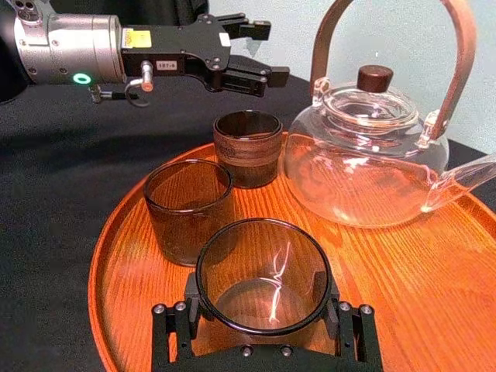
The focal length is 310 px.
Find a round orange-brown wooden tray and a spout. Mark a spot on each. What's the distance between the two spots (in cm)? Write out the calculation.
Round orange-brown wooden tray: pixel (424, 271), depth ~ 23.0 cm
Spout: pixel (455, 182), depth ~ 22.7 cm
Difference across the image ~ 7.1 cm
Depth difference = 23.0 - 22.7 = 0.3 cm
Total distance = sqrt(difference across the image**2 + depth difference**2) = sqrt(7.1**2 + 0.3**2) = 7.1 cm
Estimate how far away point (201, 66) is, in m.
0.276
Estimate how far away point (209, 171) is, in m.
0.257
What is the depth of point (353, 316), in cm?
15.1
